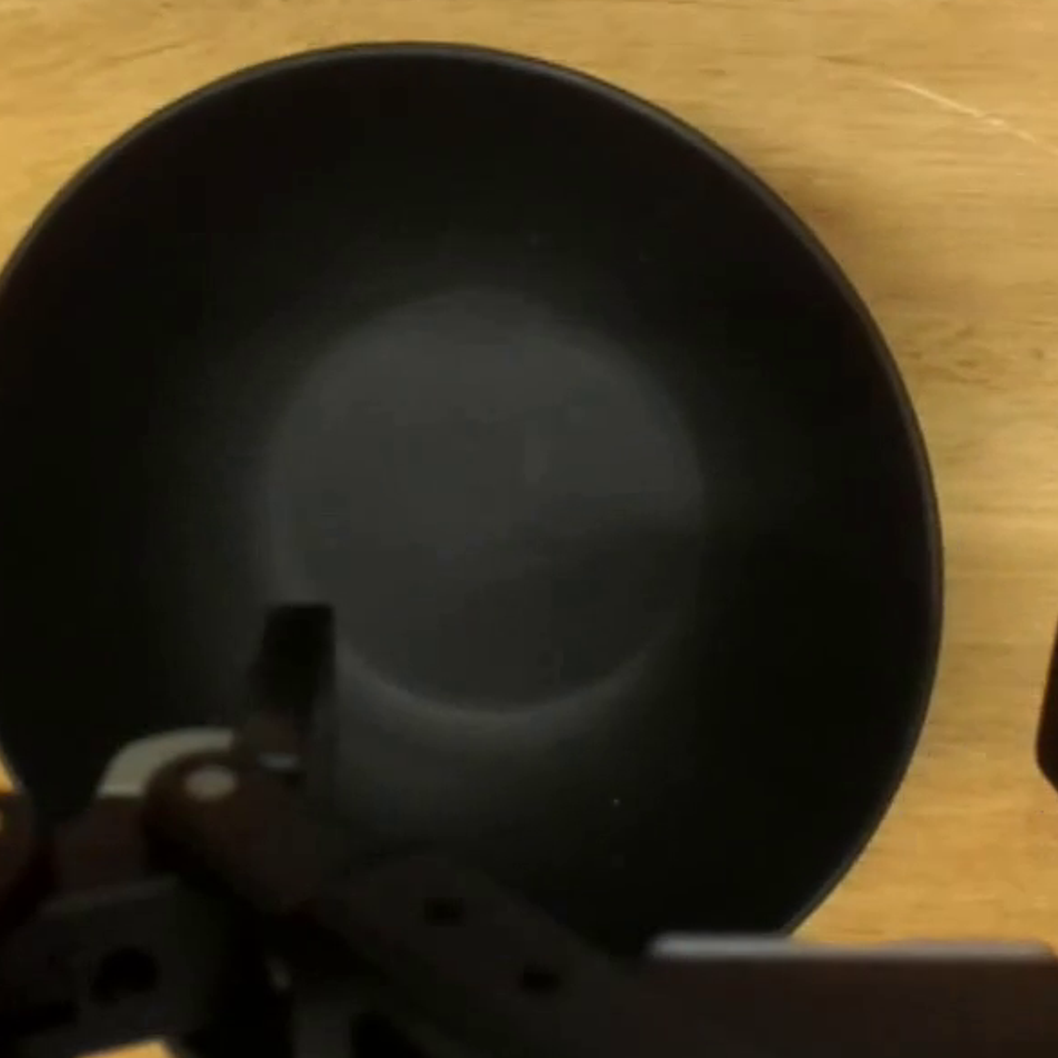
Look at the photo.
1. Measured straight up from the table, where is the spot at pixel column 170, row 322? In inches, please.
1.3 inches
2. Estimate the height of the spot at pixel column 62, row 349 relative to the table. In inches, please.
2.0 inches
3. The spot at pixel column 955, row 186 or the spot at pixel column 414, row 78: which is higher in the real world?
the spot at pixel column 414, row 78
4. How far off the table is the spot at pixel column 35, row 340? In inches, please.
2.2 inches
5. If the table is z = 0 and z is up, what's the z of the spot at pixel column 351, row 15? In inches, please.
0.0 inches
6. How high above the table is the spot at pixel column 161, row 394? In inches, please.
1.0 inches
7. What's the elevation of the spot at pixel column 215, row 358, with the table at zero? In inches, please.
0.8 inches
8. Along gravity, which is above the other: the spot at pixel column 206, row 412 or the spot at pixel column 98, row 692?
the spot at pixel column 98, row 692
